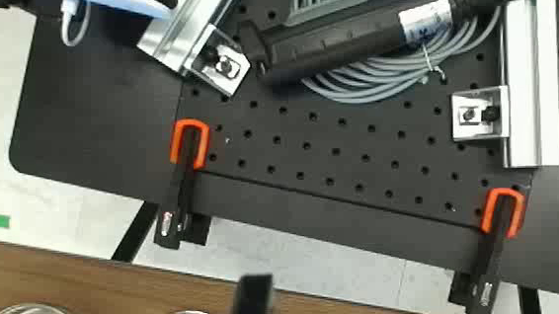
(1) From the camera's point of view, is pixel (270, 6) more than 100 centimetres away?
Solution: no
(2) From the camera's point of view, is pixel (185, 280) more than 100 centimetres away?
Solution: no
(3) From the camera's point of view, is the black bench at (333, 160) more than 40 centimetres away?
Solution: yes
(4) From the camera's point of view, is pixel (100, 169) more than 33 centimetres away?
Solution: yes
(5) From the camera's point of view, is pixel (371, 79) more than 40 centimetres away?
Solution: yes
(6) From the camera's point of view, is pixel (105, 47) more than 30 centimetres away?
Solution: yes
